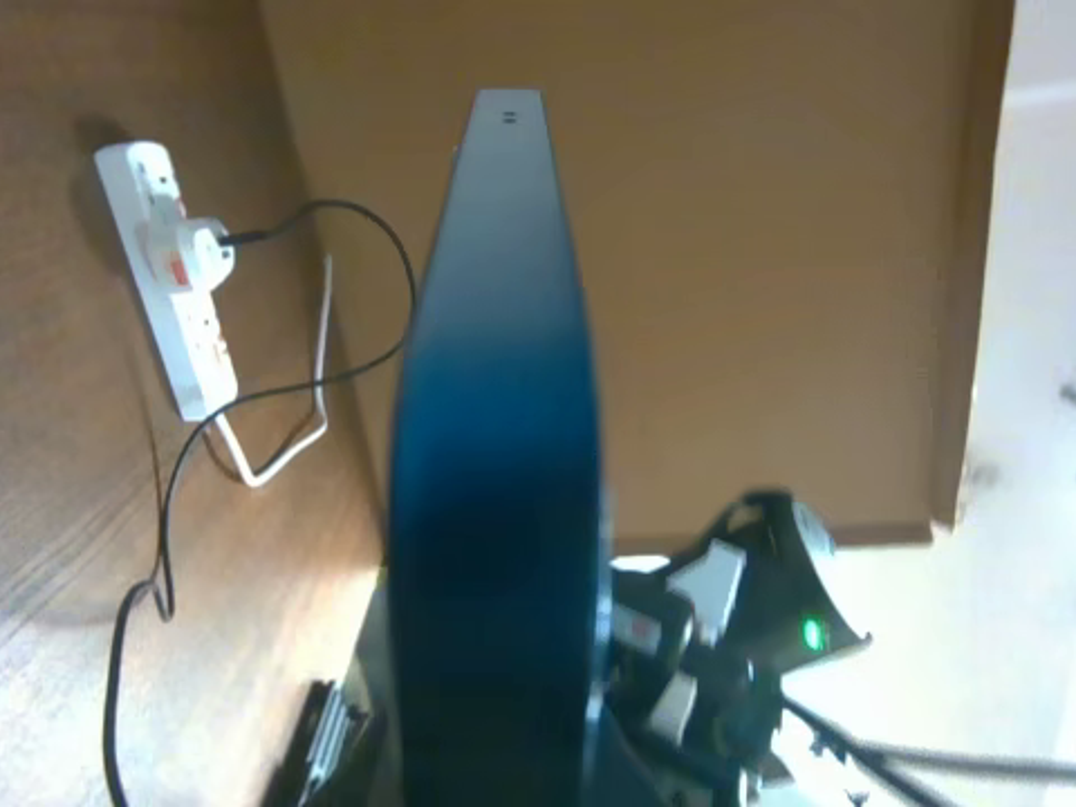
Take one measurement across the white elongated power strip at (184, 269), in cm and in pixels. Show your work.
Actual size ≈ 19.9 cm
Edge pixels: (142, 142), (228, 399)
Apparent size = √((228 − 142)² + (399 − 142)²) = 271 px
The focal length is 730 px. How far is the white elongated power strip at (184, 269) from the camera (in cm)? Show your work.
Depth = focal length × actual size ÷ apparent size = 730 × 19.9 ÷ 271 = 53.6 cm
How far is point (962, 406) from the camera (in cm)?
91.8
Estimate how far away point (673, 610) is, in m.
0.206
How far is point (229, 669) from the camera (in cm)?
59.3
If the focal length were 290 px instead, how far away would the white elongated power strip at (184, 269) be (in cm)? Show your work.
Depth = focal length × actual size ÷ apparent size = 290 × 19.9 ÷ 271 = 21.3 cm
